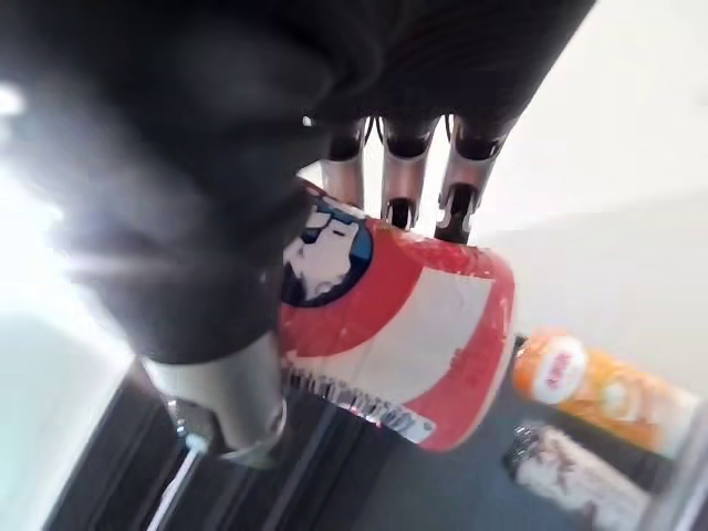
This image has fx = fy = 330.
At what distance from the camera does the surface at column 424, row 65 appear? Tell me briefly.
=> Estimated at 6.6cm.
Quick one: depth of the surface at column 254, row 323? Tell me briefly.
=> Depth: 6.8cm.
Distance of the surface at column 403, row 290 from the lens? Tell me briefly.
=> Somewhere near 9.5cm.
Report the point-to-point distance between the surface at column 233, row 431 and the surface at column 394, row 208. Tell me briefly.
=> About 11.4cm.
From where the camera stands, is the surface at column 394, row 208 or the surface at column 233, row 431 closer? Tell me briefly.
=> It looks like the surface at column 233, row 431 is nearer.
Could you tell me how far apart the surface at column 424, row 65 and the surface at column 278, row 385 really are? Tell me briefly.
=> Approximately 7.8cm.
Depth reading at the surface at column 226, row 396? Tell me briefly.
=> Somewhere near 7.4cm.
